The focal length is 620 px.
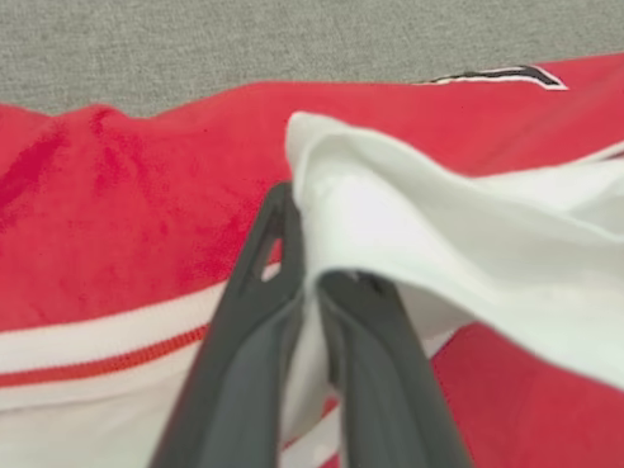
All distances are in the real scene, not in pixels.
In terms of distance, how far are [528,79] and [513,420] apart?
0.12 metres

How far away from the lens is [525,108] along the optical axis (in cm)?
21.6

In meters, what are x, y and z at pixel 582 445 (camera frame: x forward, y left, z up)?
(0.191, -0.081, -0.063)

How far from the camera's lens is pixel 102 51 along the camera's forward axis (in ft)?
0.62

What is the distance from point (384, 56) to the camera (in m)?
0.22

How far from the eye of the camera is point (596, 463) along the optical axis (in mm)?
191

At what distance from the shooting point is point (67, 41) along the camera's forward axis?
7.38 inches

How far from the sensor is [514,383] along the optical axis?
176mm

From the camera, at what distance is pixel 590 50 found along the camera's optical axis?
0.26 metres

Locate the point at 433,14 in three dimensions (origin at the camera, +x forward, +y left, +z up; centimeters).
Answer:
(23.7, -4.8, 8.7)

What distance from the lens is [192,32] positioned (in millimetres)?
202

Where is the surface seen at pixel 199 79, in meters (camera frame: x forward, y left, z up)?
(0.195, 0.036, 0.050)

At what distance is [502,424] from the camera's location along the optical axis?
0.18 m
